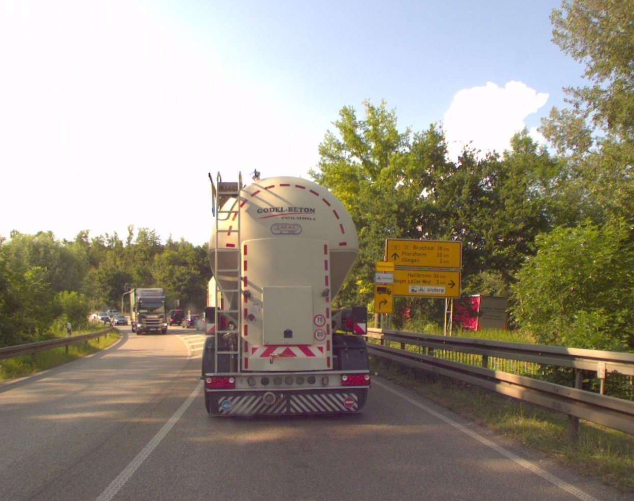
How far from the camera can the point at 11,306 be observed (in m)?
18.0

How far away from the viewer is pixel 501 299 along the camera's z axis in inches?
1650

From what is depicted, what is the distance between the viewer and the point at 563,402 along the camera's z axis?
18.7 ft

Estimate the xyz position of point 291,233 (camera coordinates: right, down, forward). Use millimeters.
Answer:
(-418, -236, 7622)

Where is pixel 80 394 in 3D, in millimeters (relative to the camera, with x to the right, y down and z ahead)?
(-4799, 2857, 9381)

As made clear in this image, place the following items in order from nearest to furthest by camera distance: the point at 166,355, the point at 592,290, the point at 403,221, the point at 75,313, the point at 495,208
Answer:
the point at 592,290
the point at 166,355
the point at 403,221
the point at 495,208
the point at 75,313

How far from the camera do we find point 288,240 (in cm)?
761

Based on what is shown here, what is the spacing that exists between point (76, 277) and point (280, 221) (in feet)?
149

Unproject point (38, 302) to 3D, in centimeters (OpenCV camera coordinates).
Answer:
(-1308, 236, 2209)

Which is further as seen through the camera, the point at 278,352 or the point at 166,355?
the point at 166,355

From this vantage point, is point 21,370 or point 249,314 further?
point 21,370

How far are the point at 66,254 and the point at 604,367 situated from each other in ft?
162

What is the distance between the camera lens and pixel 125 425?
6.49 m

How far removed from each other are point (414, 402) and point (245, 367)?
334 centimetres

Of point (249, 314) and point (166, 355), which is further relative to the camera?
point (166, 355)

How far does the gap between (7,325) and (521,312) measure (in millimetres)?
17941

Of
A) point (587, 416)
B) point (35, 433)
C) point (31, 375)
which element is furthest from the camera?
point (31, 375)

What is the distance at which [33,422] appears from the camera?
22.2ft

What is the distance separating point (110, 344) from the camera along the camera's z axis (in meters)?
27.4

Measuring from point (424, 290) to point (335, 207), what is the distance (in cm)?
1080

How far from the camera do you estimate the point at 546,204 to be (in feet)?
90.9

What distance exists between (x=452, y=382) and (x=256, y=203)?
5.19 meters

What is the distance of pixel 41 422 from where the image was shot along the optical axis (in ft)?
22.5
